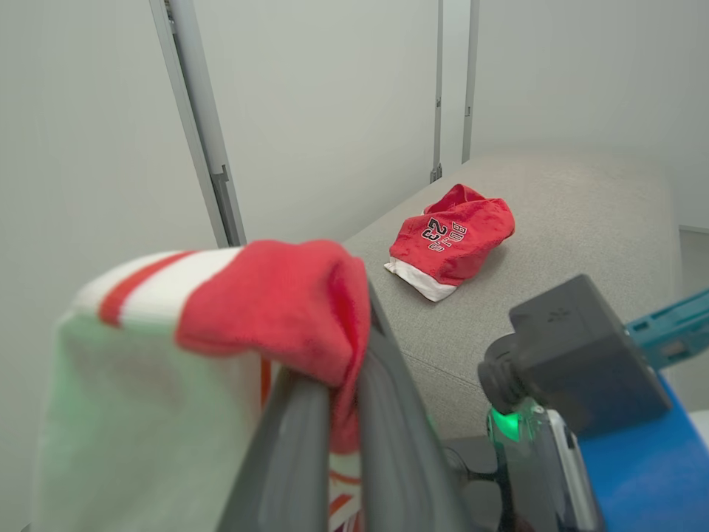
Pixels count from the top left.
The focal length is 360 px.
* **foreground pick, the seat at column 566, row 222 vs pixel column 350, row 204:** seat at column 566, row 222
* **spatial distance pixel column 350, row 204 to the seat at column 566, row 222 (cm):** 62.5
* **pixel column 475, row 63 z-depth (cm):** 130.7
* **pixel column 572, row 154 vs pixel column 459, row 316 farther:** pixel column 572, row 154
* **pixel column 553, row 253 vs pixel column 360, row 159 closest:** pixel column 553, row 253
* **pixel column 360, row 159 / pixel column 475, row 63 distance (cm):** 64.2
